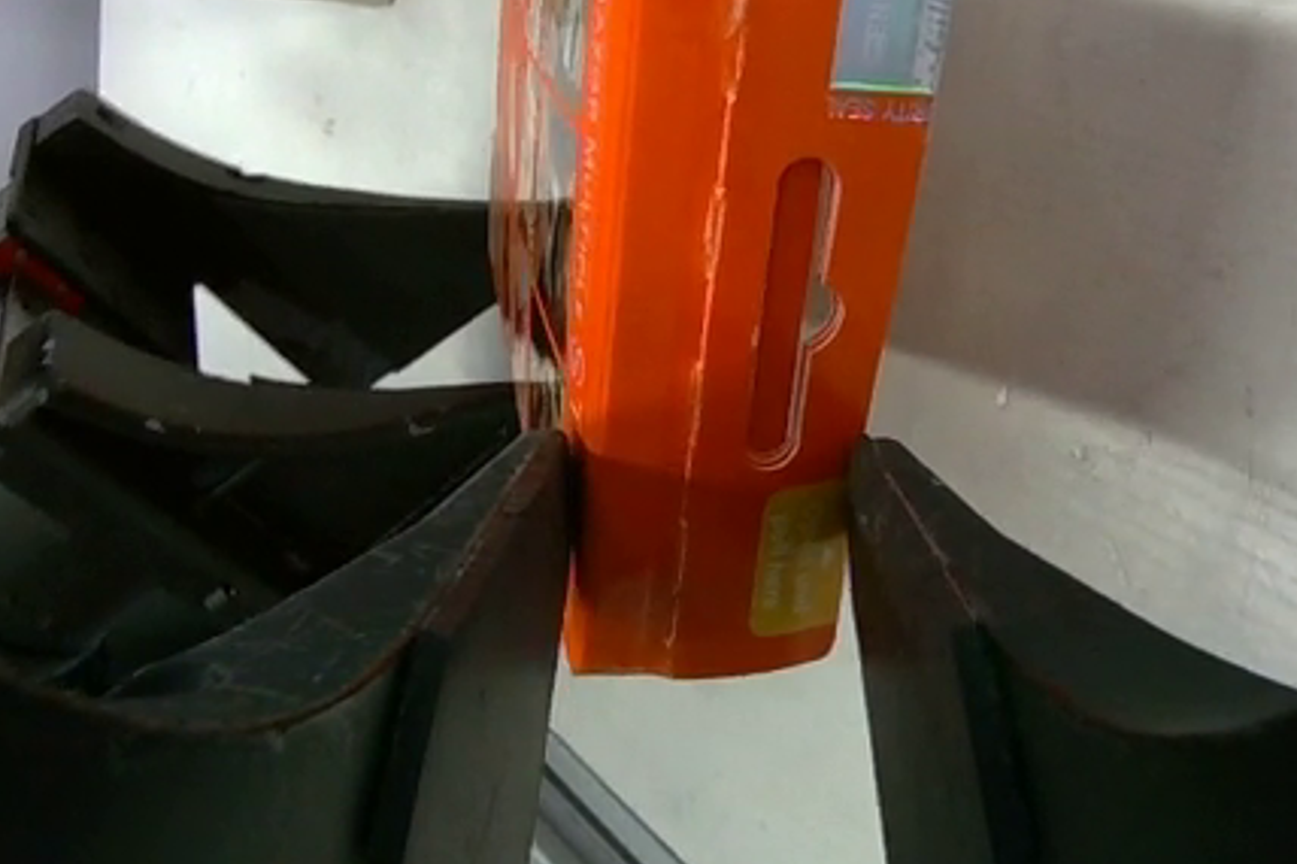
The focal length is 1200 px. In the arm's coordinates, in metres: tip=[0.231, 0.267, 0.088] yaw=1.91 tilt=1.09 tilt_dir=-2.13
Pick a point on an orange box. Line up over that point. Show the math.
Orange box: pixel (725, 22)
Where the gripper would land: (1079, 370)
Gap right in the image ≈ 0.021 m (as if seen from straight overhead; perspective puts the point's pixel left of the landing spot)
Gap up in the image ≈ 0.049 m
Image right, in the arm's axes = (cos(yaw), sin(yaw)) = (cos(1.91), sin(1.91)) = (-0.333, 0.943)
Image up, in the arm's axes = (-sin(yaw), cos(yaw)) = (-0.943, -0.333)
Move = gap right × image right + gap up × image up = 0.021 × (-0.333, 0.943) + 0.049 × (-0.943, -0.333) = (-0.053, 0.003) m
New position = tip + move = (0.231, 0.267) + (-0.053, 0.003) = (0.178, 0.270) m
Length of the move = √((-0.053)² + 0.003²) = 0.053 m
Lined up already (within 0.02 m)? 0.053 ≥ 0.02, so no
